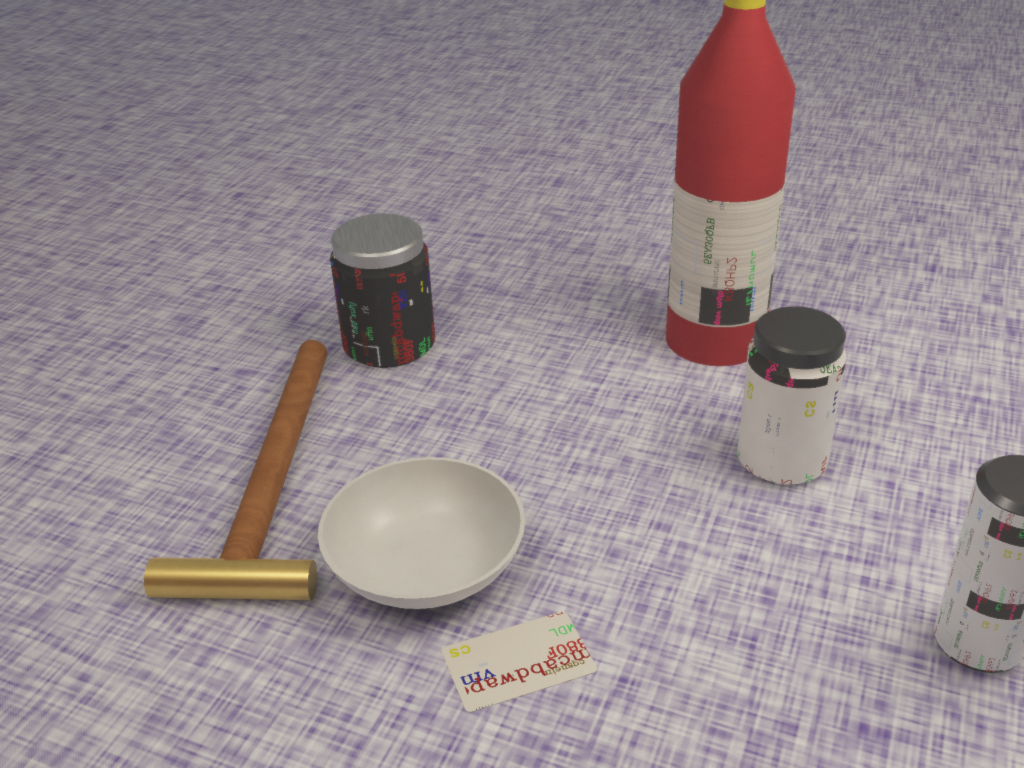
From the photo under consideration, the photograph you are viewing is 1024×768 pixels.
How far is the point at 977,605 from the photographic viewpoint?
0.644m

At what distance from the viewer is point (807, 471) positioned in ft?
2.648

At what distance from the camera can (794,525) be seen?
784 millimetres

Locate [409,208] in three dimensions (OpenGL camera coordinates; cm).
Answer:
(-11.3, 19.4, -121.7)

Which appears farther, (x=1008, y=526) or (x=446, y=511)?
(x=446, y=511)

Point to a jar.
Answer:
[791, 394]

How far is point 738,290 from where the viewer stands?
0.906 m

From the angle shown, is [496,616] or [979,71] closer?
[496,616]

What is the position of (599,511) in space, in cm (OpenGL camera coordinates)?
(6.4, -9.3, -80.3)

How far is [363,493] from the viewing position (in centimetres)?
78.5

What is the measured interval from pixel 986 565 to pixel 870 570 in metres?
0.124

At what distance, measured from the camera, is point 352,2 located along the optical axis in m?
1.861

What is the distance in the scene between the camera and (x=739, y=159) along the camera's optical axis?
838 millimetres

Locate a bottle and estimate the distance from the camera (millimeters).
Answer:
(728, 187), 853 millimeters

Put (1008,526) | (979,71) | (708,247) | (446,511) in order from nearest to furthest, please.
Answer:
(1008,526)
(446,511)
(708,247)
(979,71)

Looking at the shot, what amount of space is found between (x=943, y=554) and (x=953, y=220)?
1.699ft

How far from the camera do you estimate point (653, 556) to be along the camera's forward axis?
2.505ft

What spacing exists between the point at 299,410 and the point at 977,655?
51.9 centimetres

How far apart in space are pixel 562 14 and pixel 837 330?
1.154 meters
